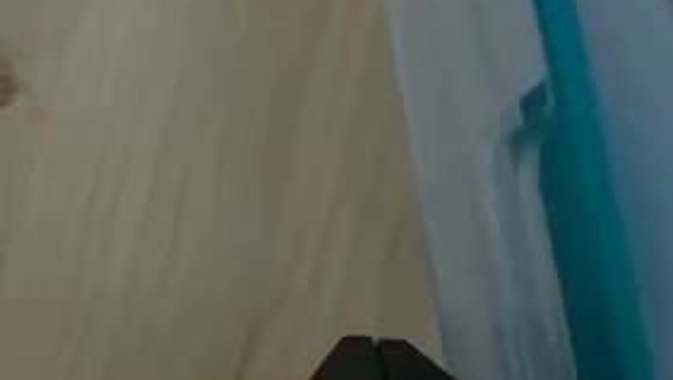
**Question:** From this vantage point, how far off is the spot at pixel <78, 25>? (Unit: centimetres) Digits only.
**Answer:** 13.8

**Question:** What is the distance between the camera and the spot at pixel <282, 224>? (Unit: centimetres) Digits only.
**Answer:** 14.1

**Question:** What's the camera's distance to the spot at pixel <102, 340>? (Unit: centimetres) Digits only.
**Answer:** 13.0

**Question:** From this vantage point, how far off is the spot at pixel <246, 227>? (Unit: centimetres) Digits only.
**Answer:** 14.0

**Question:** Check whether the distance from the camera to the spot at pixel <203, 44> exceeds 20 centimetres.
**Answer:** no

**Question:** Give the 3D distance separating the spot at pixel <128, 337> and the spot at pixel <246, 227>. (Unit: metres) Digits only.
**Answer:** 0.028

